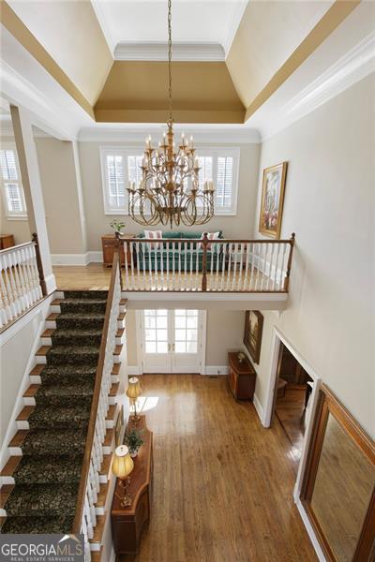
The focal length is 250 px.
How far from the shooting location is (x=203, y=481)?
376cm

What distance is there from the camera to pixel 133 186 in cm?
243

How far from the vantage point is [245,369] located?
214 inches

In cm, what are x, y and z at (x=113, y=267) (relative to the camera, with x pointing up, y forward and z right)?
(19, 354, -105)

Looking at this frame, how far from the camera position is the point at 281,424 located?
15.9 ft

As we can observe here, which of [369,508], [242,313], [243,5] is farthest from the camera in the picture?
[242,313]

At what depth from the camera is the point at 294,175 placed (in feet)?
11.9

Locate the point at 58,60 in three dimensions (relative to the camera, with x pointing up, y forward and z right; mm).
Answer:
(2685, 3010, -1568)

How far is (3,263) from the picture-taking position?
2924 mm

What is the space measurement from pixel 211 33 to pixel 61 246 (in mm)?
4712

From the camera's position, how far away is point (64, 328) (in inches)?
147

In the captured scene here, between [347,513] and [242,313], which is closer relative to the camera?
[347,513]

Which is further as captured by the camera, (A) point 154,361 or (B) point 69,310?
(A) point 154,361

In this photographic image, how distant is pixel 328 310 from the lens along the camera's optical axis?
2.75m

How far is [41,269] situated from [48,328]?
35.1 inches

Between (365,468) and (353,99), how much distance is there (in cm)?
340

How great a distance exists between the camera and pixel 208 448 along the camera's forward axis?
4316 millimetres

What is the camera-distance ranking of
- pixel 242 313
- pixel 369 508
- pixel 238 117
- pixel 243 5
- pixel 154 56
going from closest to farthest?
pixel 369 508
pixel 243 5
pixel 154 56
pixel 238 117
pixel 242 313

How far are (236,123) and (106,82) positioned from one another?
7.87ft

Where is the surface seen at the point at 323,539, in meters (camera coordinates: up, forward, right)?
(-2.98, 2.86, 1.58)

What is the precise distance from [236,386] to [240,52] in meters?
5.83

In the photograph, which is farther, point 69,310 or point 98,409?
point 69,310

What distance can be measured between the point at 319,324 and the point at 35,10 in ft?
14.3
